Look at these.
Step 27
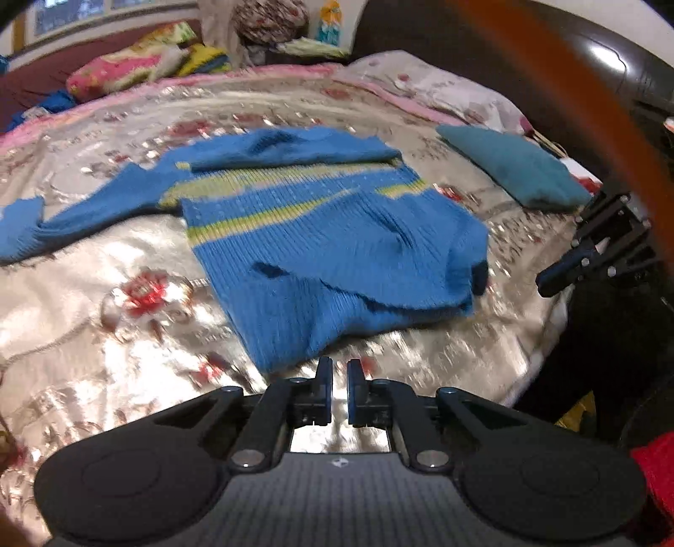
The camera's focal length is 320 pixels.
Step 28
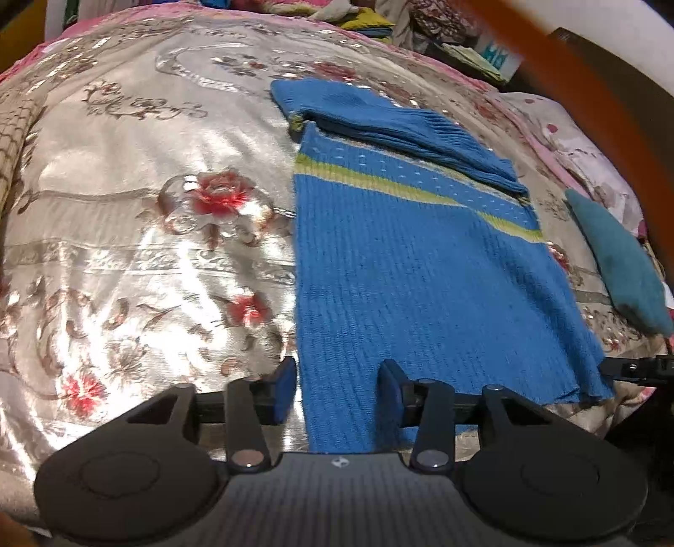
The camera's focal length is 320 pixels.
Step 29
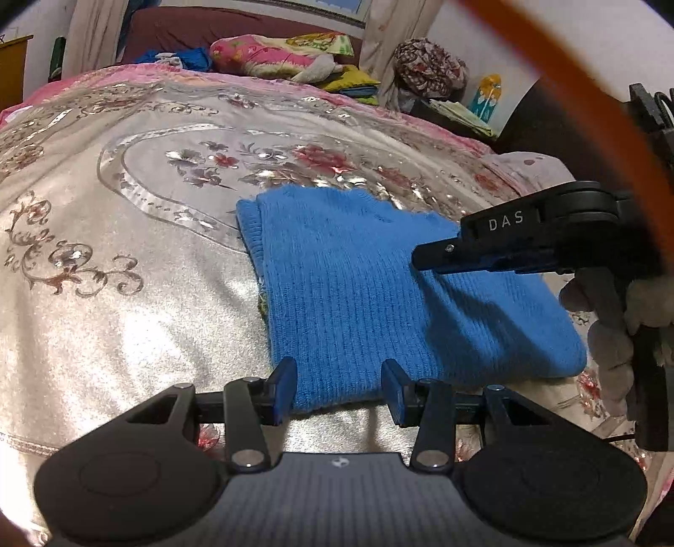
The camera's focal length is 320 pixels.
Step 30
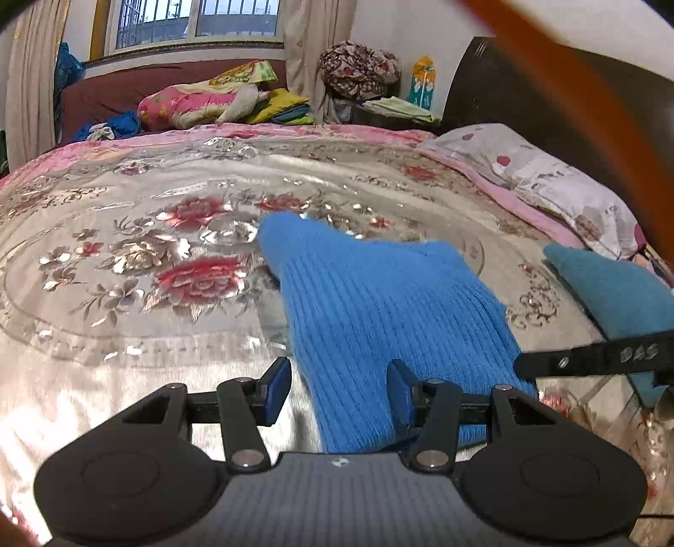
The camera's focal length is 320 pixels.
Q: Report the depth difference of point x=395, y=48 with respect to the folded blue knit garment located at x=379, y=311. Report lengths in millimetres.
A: 1466 mm.
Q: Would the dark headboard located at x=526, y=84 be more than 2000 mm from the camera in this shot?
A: No.
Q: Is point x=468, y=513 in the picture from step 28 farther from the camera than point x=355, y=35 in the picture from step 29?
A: No.
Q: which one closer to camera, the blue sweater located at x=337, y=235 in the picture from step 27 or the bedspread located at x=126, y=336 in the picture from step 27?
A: The bedspread.
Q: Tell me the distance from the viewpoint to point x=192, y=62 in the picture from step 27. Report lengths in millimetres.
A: 1315 mm.
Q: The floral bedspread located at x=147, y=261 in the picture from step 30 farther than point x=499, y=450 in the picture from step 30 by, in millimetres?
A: 239 mm.
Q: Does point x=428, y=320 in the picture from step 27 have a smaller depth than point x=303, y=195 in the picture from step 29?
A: Yes.
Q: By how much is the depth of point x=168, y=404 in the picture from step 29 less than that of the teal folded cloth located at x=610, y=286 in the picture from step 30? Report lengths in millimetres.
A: 245 mm.
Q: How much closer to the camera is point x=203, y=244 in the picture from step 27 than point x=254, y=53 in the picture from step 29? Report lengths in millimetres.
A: 965 mm.
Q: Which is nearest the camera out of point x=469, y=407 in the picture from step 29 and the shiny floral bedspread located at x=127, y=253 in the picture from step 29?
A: Point x=469, y=407 in the picture from step 29.
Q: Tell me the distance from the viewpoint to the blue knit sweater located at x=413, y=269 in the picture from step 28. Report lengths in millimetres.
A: 221 mm.
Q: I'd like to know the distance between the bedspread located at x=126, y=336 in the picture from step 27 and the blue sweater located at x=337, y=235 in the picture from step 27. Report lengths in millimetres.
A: 211 mm.
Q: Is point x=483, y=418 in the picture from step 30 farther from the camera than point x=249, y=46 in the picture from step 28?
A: No.
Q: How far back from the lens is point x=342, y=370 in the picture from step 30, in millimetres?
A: 165 mm.
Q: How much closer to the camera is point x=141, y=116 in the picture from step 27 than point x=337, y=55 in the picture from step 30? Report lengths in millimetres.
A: 992 mm.
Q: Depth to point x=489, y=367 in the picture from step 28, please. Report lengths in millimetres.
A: 196 mm.
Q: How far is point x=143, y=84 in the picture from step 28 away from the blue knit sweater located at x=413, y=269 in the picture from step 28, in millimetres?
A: 363 mm.
